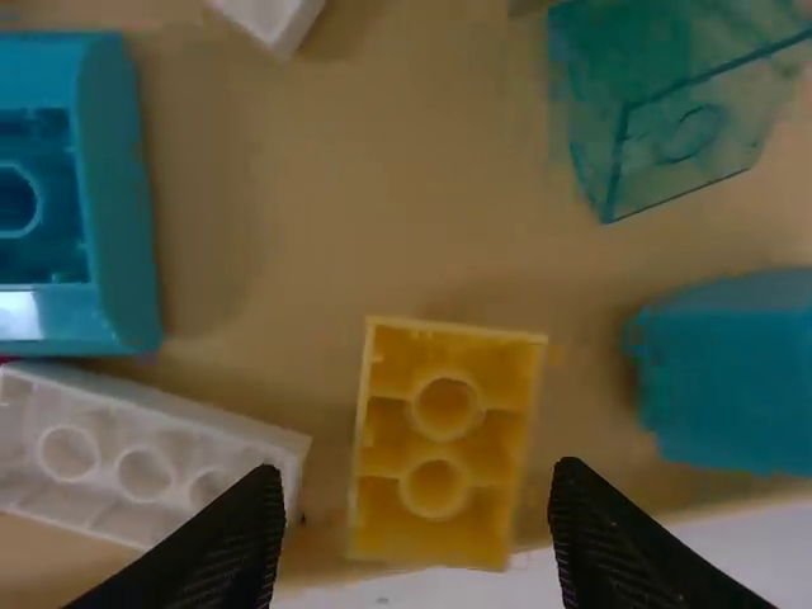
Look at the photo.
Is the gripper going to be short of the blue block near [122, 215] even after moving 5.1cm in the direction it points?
No.
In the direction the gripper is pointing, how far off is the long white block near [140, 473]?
1.2cm.
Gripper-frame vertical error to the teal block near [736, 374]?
Up by 2.3cm.
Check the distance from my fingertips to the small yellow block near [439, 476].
0.8cm.
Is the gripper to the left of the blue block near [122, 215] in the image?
No.
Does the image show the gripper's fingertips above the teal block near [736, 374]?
No.
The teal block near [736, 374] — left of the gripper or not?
No.
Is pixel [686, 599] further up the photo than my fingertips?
No.
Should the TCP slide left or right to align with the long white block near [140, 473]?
Left.
